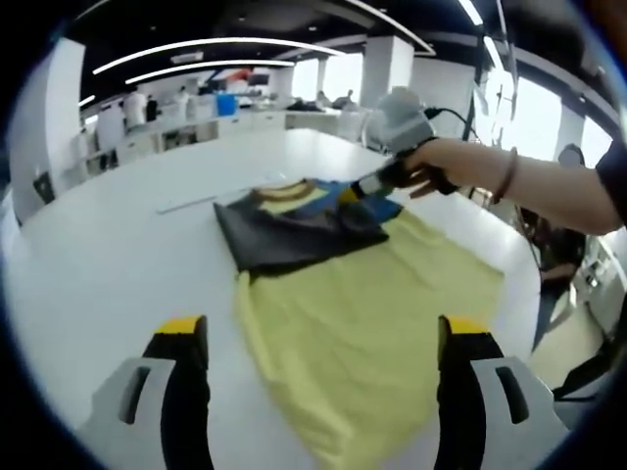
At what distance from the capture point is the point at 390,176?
0.754ft

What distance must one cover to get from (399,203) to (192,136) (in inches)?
182.76

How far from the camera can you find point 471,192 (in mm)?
1432

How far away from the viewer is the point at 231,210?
0.326 metres

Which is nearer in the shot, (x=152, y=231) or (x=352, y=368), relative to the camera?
(x=352, y=368)

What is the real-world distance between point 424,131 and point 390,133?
4.2cm

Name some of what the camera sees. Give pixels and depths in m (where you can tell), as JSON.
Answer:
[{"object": "garment", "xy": [361, 323], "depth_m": 0.192}, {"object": "white table", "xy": [108, 255]}]

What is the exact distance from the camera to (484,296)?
220mm

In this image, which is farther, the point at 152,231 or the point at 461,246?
the point at 461,246

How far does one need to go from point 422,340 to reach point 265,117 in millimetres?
2416

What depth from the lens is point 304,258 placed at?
0.250 m

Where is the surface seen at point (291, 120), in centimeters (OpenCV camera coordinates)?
(-47.1, -173.8, 293.6)

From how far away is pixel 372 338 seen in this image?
17.8 centimetres

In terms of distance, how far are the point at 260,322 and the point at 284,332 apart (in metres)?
0.026

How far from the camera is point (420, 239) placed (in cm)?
31.7

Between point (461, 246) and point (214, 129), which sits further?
point (214, 129)

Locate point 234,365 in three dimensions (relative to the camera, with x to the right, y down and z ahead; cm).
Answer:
(-7.5, 11.7, 14.1)

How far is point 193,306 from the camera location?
180 millimetres
